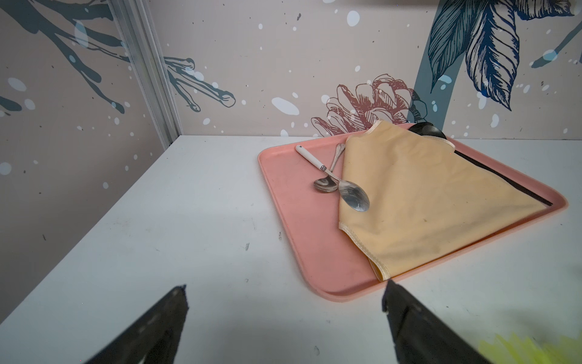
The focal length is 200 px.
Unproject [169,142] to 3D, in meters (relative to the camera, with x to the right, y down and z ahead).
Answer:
(-0.284, -0.081, 0.487)

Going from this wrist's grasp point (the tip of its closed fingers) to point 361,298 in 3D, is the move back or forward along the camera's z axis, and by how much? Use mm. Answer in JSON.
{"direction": "forward", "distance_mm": 94}

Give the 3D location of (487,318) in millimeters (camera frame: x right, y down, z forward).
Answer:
(174, 115, 178)

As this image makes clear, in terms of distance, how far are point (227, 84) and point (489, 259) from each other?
0.50m

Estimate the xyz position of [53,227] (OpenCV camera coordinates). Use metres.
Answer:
(-0.300, 0.059, 0.259)

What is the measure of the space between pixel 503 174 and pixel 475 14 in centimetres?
28.0

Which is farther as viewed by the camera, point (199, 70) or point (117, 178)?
point (199, 70)

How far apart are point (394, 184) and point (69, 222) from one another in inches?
17.87

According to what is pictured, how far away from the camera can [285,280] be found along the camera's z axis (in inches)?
8.00

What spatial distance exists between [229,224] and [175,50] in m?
0.37

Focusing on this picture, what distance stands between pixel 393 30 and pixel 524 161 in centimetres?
33.9

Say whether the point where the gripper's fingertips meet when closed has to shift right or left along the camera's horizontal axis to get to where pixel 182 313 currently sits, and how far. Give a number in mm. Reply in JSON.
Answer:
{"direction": "left", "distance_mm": 48}

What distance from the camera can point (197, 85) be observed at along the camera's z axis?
44.8 centimetres

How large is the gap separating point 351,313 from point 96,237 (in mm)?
304

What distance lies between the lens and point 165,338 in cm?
7.9

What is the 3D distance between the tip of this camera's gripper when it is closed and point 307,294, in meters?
0.11

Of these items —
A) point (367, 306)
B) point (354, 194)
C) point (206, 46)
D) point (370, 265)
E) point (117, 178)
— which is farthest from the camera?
point (206, 46)

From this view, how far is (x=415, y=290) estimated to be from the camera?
0.19 meters

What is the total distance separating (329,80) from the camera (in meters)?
0.44

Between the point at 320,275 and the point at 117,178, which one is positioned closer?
the point at 320,275

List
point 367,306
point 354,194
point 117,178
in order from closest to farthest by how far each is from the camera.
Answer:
point 367,306
point 354,194
point 117,178

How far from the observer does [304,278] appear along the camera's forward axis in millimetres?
198

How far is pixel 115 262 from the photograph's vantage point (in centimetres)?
22.3

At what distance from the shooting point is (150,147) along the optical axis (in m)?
0.44

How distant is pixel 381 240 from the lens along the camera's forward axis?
0.734 ft

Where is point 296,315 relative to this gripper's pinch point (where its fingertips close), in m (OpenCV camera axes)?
(0.007, 0.063, 0.085)

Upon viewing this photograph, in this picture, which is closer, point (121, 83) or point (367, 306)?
point (367, 306)
